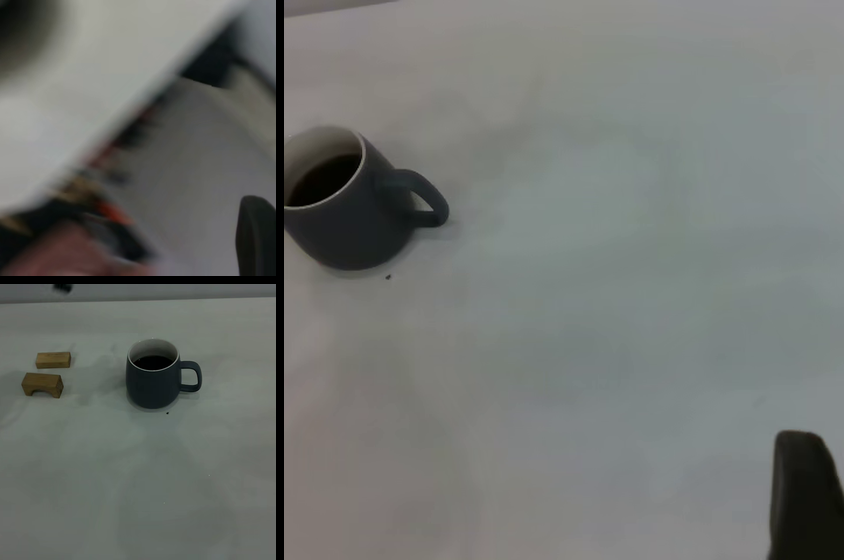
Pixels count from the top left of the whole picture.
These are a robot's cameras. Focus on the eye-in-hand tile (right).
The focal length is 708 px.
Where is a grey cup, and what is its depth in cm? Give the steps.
Position in the image: (349, 223)
Edges: (313, 258), (382, 156)
Apparent span = sqrt((382 - 313)^2 + (258 - 156)^2) = 123 px
Actual span: about 9.5 cm
Distance = focal length * actual span / apparent span = 708 * 9.5 / 123 = 54.7 cm
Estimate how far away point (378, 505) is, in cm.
47.7
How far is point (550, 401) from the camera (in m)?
0.503
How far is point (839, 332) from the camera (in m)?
0.511
